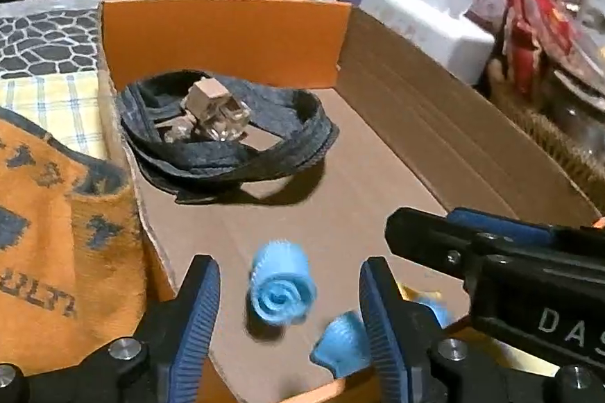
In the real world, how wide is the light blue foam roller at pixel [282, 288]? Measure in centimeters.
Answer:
3.2 cm.
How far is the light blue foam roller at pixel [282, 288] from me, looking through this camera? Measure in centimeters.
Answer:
20.8 cm.
